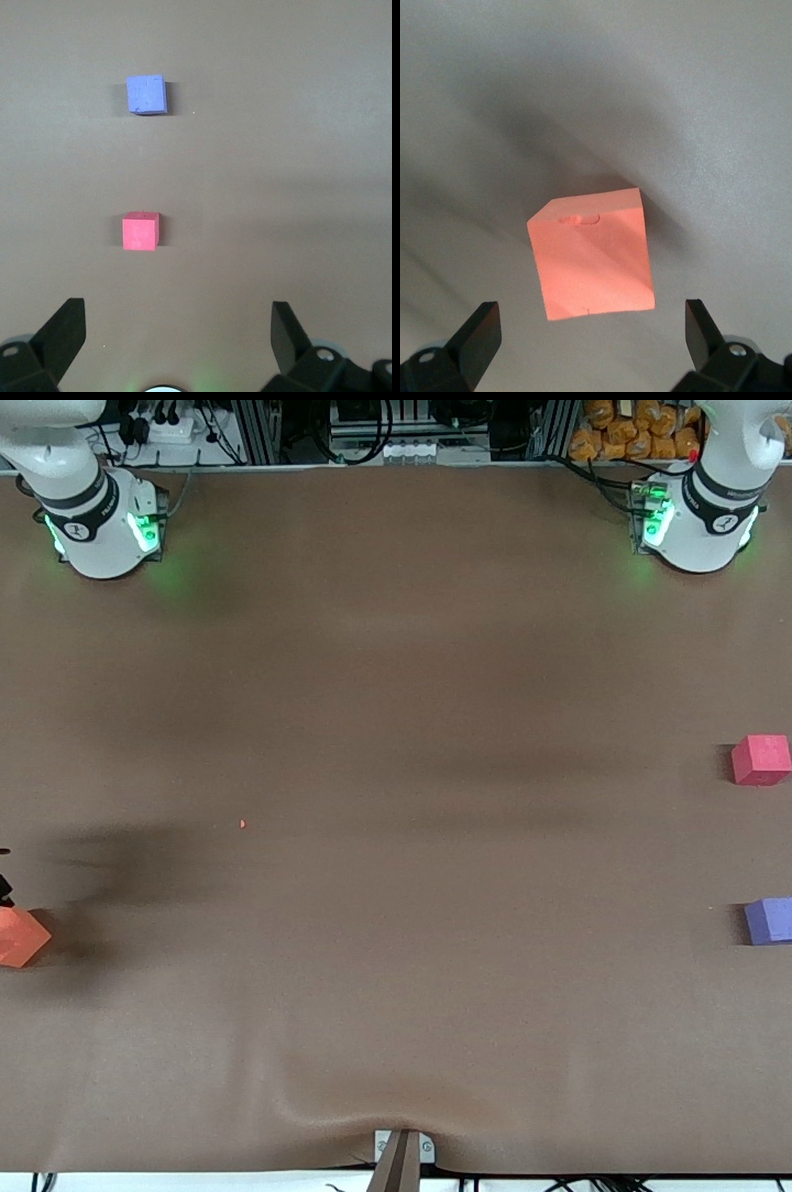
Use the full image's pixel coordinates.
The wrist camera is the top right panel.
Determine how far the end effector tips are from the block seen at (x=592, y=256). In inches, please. 1
